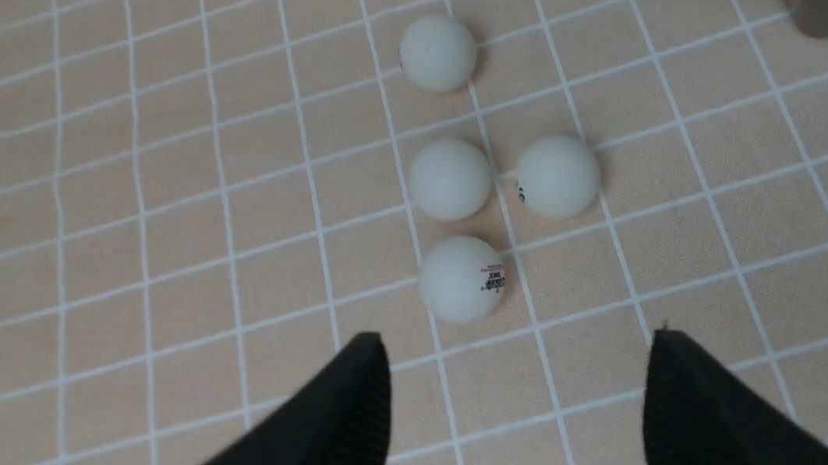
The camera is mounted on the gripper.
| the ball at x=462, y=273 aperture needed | 3.8 cm. |
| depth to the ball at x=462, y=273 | 30.5 cm. |
